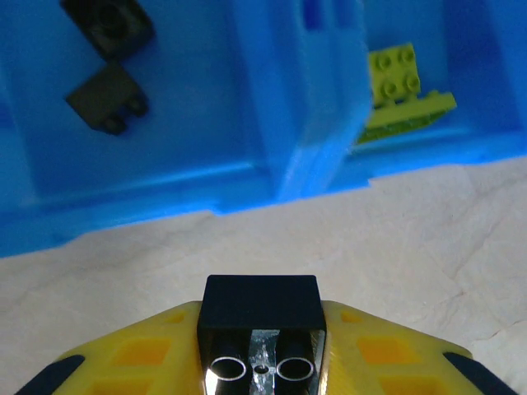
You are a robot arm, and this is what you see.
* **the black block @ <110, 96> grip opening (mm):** 31
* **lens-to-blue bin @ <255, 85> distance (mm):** 163
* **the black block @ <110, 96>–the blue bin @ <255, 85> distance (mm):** 72
